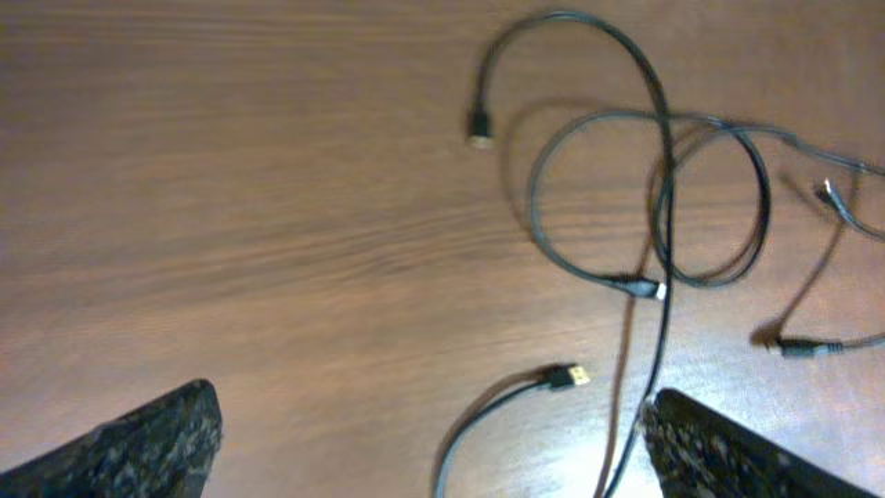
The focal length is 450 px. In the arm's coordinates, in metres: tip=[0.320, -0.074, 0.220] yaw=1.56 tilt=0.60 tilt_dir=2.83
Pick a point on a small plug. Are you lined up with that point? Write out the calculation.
Small plug: pixel (563, 375)
Spot straight below the gripper: (378, 334)
Gap right in the picture ≈ 0.139 m
Gap up in the picture ≈ -0.032 m
Picture right, in the arm's axes = (cos(yaw), sin(yaw)) = (cos(1.56), sin(1.56)) = (0.011, 1.000)
Picture up, in the arm's axes = (-sin(yaw), cos(yaw)) = (-1.000, 0.011)
Move = gap right * picture right + gap up * picture up = 0.139 * (0.011, 1.000) + (-0.032) * (-1.000, 0.011) = (0.034, 0.139) m
Goal = tip + move = (0.320, -0.074) + (0.034, 0.139) = (0.354, 0.065) m
Length of the move = sqrt(0.034^2 + 0.139^2) = 0.143 m
Lined up (within 0.02 m)? 0.143 >= 0.02, so no
